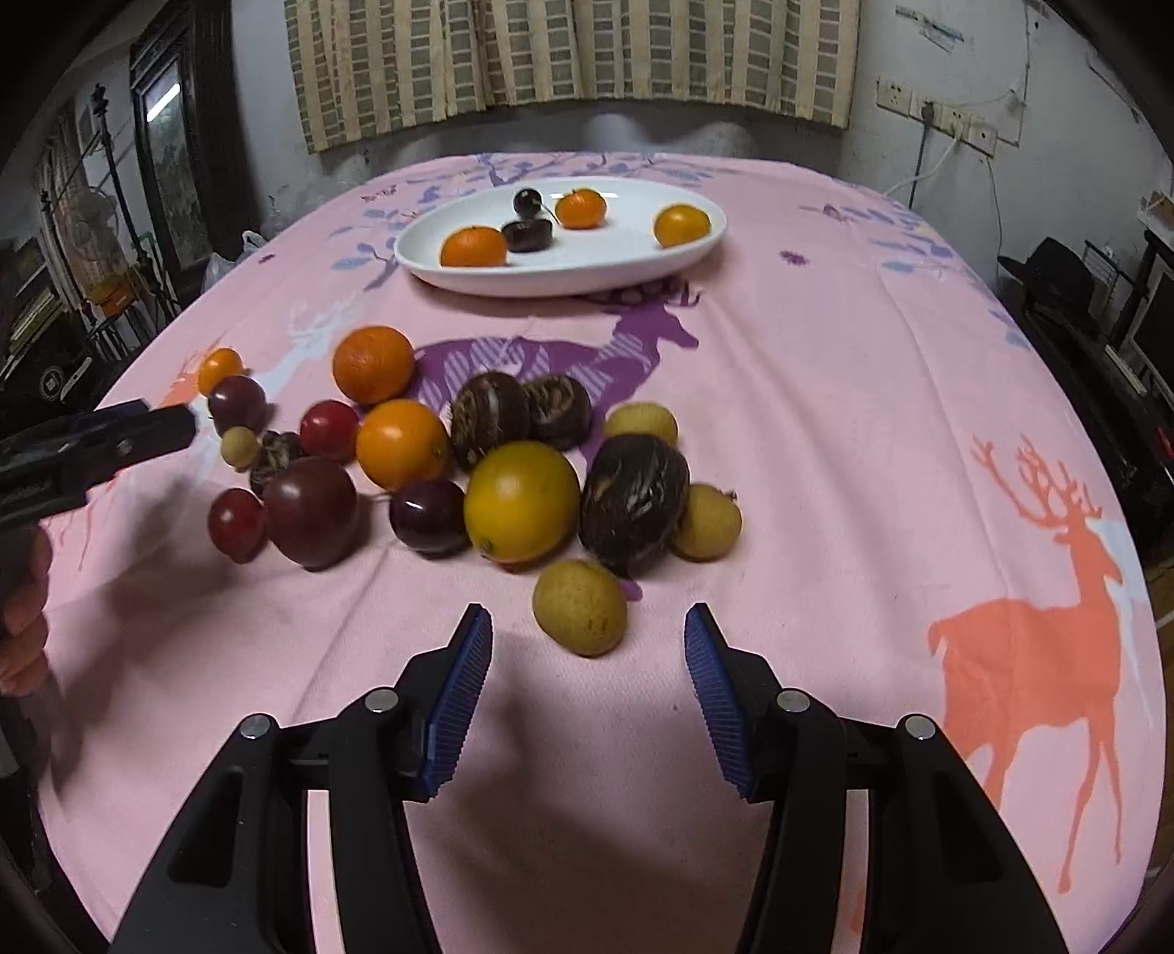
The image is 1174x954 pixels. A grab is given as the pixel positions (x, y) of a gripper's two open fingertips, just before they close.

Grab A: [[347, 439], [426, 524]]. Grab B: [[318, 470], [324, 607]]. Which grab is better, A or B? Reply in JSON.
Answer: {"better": "B", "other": "slips"}

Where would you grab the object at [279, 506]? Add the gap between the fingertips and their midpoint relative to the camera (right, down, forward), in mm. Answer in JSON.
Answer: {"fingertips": [[266, 553], [388, 498]], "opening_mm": 61, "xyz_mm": [-105, 10, 156]}

